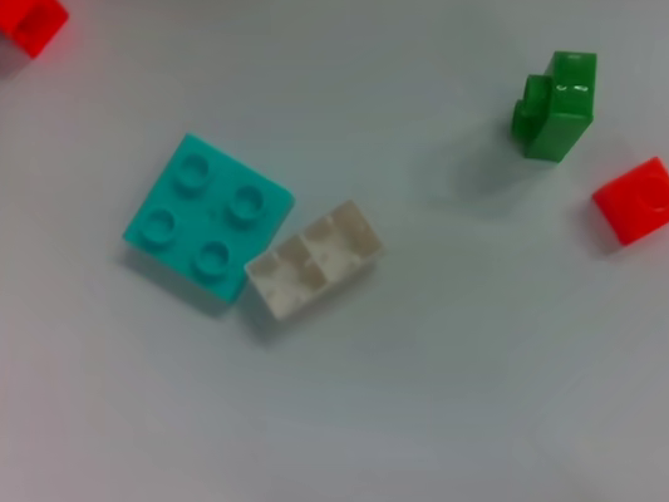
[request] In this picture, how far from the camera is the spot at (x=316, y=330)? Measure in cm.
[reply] 19.1
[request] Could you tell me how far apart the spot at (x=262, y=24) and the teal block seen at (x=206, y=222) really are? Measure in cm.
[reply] 5.6
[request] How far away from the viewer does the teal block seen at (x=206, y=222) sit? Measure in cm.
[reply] 18.7
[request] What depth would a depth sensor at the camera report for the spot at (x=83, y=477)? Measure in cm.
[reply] 18.9
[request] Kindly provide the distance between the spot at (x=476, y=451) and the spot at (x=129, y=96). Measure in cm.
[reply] 12.6
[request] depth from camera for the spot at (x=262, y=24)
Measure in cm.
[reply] 20.3
